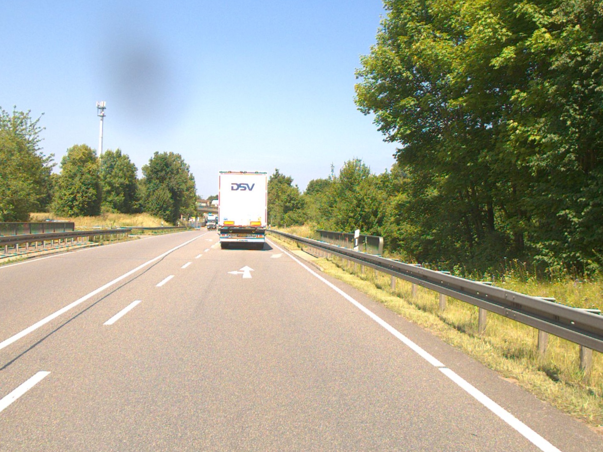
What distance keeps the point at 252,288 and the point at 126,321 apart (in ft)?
17.5

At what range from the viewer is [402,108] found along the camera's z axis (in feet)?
75.6

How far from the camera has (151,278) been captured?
17219 mm

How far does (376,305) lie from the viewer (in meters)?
12.7

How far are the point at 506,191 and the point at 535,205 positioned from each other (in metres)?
2.31

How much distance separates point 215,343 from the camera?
8.67 m

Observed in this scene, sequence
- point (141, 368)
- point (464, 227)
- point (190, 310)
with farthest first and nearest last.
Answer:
point (464, 227) → point (190, 310) → point (141, 368)

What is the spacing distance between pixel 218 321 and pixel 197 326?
30.7 inches

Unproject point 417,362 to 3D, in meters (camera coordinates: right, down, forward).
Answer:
(1.26, 1.42, 7.63)

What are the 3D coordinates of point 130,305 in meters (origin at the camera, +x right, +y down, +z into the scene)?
(-2.97, 1.33, 11.91)

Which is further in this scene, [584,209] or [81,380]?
[584,209]

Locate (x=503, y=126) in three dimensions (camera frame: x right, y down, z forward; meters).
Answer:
(5.00, -2.36, 17.41)

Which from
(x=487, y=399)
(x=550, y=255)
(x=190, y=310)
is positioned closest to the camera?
(x=487, y=399)

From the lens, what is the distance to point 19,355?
7480 millimetres

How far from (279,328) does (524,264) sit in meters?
11.6

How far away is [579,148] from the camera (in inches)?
599

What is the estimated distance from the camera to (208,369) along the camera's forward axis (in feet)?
22.9

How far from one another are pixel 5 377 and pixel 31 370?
0.37m

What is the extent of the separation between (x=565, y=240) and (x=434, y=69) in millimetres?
6672

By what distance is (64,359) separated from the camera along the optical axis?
24.0 ft

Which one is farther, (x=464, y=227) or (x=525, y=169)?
(x=464, y=227)

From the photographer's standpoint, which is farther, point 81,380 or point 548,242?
point 548,242

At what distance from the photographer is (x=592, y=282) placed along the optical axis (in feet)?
48.3
